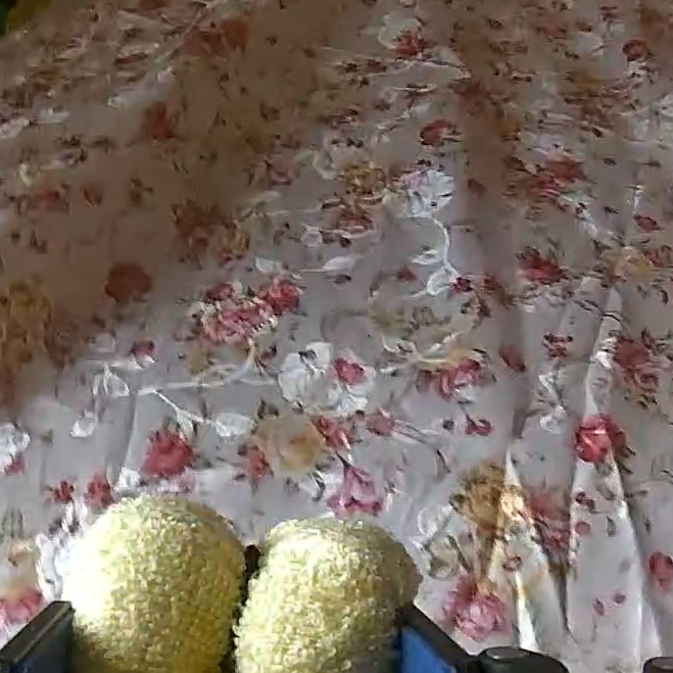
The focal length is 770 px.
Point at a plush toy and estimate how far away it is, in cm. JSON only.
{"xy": [287, 654], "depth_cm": 12.0}
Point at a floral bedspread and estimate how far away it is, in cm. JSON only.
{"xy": [554, 193], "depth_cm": 39.8}
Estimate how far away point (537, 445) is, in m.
0.287
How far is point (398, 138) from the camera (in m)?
0.440
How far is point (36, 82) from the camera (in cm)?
47.4
